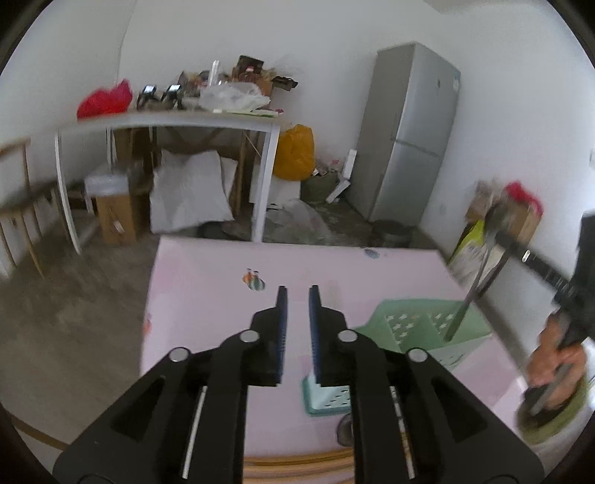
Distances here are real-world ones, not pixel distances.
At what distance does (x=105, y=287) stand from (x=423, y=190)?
238.0 centimetres

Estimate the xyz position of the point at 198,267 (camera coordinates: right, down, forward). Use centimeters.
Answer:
(-18.1, 5.6, 38.5)

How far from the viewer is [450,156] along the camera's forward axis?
1.64 metres

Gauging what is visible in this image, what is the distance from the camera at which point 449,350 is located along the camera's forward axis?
155 millimetres

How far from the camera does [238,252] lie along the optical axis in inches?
17.71

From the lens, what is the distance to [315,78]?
1.68 m

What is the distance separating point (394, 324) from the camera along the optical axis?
216mm

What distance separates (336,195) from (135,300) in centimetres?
180.5

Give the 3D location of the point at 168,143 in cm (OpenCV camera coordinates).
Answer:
(-107.0, -77.2, 154.9)

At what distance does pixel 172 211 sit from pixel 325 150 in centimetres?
145.4

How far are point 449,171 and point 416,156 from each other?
40.0 cm

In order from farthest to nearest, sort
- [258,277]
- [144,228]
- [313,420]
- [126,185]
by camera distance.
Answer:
[144,228], [126,185], [258,277], [313,420]

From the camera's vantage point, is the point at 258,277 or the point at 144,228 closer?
the point at 258,277

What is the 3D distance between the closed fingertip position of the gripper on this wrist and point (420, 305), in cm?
15.8

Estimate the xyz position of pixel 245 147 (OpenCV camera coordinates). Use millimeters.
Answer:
(-375, -634, 1507)

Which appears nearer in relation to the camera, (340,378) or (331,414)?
(340,378)

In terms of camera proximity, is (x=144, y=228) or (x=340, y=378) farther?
(x=144, y=228)

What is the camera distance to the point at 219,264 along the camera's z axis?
0.41 meters

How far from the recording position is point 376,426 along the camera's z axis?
1.53 inches

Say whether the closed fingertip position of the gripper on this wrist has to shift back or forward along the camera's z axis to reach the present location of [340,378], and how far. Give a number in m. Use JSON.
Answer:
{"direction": "back", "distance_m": 0.067}

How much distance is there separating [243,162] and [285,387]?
1.49 metres

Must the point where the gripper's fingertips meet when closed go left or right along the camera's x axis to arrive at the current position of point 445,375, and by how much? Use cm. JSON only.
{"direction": "right", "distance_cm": 4.6}

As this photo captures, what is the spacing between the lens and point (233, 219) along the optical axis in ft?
4.89

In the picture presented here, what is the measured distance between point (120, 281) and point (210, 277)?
2.706 feet

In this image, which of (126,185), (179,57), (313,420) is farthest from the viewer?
(179,57)

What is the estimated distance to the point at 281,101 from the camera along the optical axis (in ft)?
5.71

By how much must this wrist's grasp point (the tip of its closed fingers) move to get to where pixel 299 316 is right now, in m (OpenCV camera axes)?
(0.001, 0.089, 0.211)
